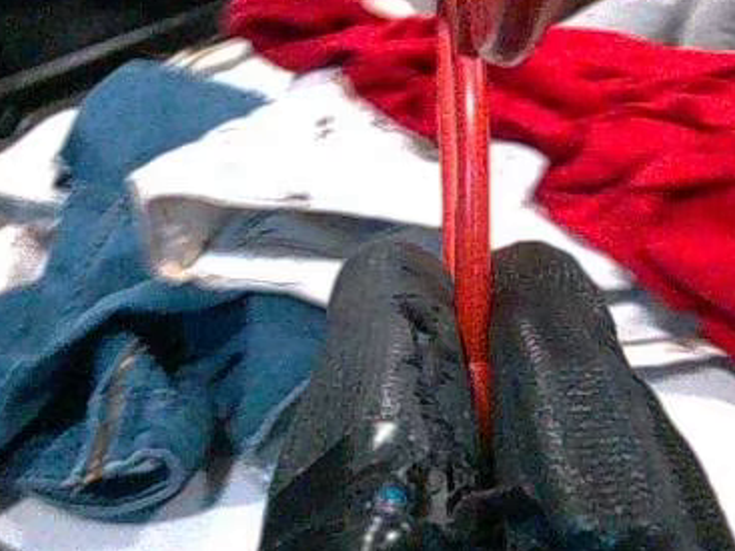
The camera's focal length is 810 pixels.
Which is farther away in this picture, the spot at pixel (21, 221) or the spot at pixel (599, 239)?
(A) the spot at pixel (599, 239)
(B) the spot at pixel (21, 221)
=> (B) the spot at pixel (21, 221)
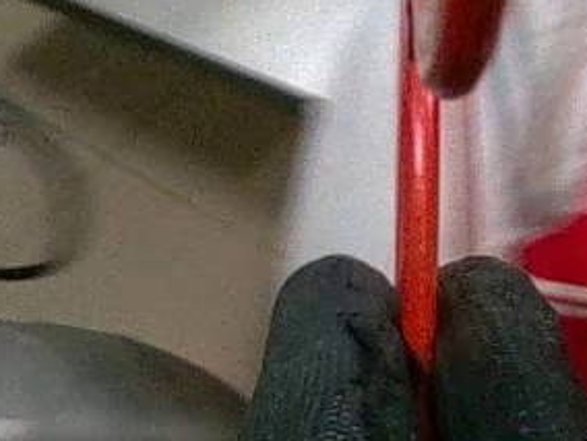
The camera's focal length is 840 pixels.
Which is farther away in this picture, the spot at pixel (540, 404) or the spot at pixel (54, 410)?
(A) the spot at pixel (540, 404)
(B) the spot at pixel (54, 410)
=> (B) the spot at pixel (54, 410)
